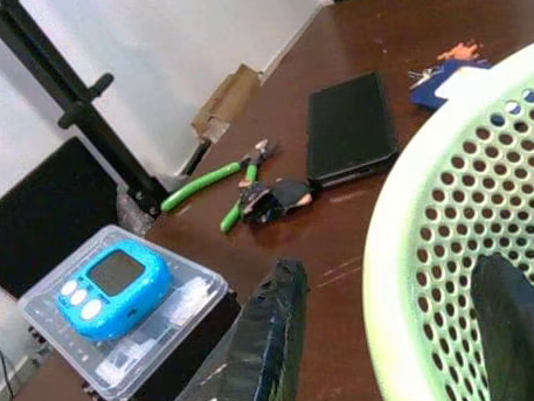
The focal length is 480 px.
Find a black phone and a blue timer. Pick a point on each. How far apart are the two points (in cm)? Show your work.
Black phone: at (351, 128), depth: about 42.0 cm
Blue timer: at (112, 281), depth: about 27.5 cm
Difference in the image plane: about 18.6 cm
Depth difference = 42.0 - 27.5 = 14.5 cm
Total distance = sqrt(difference in the image plane^2 + depth difference^2) = sqrt(18.6^2 + 14.5^2) = 23.6 cm
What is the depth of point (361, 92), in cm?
46.5
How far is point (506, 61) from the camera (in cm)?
23.5
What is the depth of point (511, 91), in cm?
22.8
